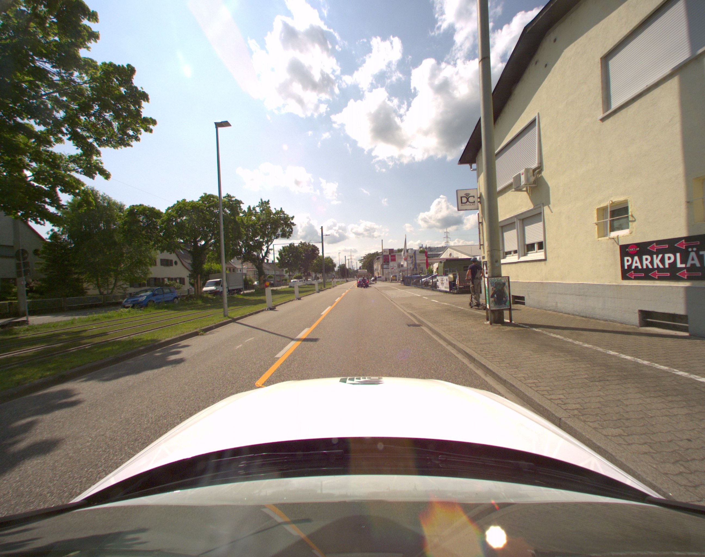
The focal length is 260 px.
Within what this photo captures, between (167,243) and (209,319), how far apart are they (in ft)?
50.2

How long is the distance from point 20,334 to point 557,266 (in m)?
18.8

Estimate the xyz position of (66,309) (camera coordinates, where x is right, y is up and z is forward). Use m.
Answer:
(-22.61, -2.49, 20.53)

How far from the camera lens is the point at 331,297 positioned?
794 inches

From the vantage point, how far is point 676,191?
5.01 meters

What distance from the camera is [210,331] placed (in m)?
9.03

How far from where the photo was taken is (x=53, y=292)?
21.3 m

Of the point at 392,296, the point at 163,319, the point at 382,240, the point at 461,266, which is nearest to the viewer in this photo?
the point at 163,319

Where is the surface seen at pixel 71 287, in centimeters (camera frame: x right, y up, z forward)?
(-2340, -82, 2158)

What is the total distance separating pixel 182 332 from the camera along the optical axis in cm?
825

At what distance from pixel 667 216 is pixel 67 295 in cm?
3400

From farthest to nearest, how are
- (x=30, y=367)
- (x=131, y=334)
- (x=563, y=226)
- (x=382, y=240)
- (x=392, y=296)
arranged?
1. (x=382, y=240)
2. (x=392, y=296)
3. (x=131, y=334)
4. (x=563, y=226)
5. (x=30, y=367)

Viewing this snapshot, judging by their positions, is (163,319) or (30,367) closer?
(30,367)

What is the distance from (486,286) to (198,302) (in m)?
21.8

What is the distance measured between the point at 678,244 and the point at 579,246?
2264 mm

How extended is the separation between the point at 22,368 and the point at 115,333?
444cm

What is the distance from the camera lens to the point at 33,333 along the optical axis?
395 inches

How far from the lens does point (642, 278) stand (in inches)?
222

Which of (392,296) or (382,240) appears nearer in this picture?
(392,296)

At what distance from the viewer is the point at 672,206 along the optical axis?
5078mm

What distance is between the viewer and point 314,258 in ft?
247

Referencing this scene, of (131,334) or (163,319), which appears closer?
(131,334)

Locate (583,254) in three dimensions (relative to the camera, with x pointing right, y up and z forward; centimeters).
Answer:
(612, 60, 715)
